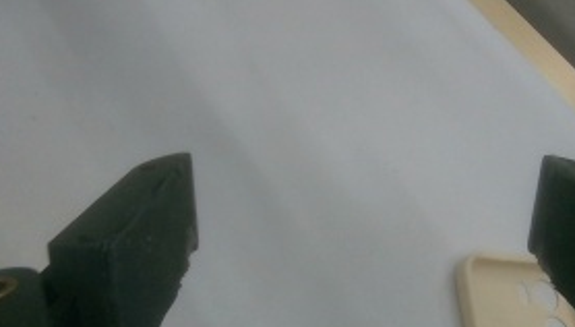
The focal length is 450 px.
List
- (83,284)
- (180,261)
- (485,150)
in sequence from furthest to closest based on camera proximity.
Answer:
1. (485,150)
2. (180,261)
3. (83,284)

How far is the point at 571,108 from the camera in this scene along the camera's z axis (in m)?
0.356

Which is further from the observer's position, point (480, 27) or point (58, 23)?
point (480, 27)

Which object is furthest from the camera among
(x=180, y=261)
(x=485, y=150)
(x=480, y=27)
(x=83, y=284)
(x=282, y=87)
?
(x=480, y=27)

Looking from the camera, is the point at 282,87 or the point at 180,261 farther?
the point at 282,87

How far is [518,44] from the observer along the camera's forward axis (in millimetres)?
421

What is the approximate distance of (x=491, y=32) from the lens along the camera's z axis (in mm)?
379

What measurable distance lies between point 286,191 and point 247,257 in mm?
42

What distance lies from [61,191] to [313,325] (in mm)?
128

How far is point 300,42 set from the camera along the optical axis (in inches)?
11.83

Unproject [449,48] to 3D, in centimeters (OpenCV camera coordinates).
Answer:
(13.1, -9.2, 34.8)

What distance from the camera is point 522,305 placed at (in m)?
0.243

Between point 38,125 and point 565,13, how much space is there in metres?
2.199

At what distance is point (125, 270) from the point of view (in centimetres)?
6.9

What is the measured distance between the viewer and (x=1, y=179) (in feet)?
0.667

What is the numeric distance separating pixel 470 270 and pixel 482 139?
105 mm

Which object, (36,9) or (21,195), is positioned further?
(36,9)

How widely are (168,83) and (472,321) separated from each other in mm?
204

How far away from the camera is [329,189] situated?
248 millimetres

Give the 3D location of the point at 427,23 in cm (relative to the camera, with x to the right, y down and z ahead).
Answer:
(11.5, -11.4, 35.5)

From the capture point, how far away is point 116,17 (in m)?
0.266

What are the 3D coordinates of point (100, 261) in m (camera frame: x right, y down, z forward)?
(-0.026, 0.014, 0.066)

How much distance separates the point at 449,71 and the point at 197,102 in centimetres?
19.4
